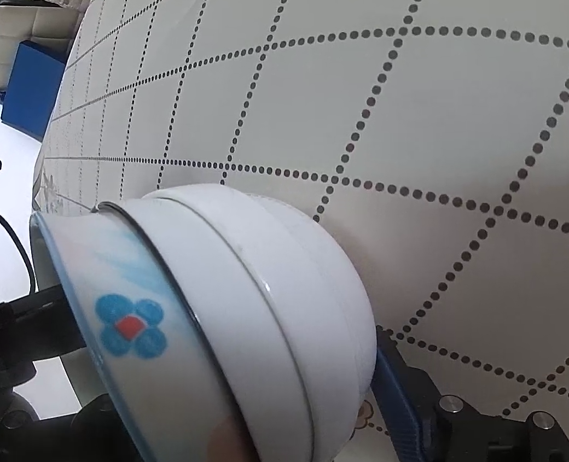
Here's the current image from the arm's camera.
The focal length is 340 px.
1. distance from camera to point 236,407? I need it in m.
Depth: 0.063 m.
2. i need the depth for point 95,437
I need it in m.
That's 0.057 m.
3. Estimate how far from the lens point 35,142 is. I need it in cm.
Looks like 88.9 cm.
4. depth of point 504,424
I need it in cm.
The camera is 6.5 cm from point 504,424.
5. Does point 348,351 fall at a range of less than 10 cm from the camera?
yes
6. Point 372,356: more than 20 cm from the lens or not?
no
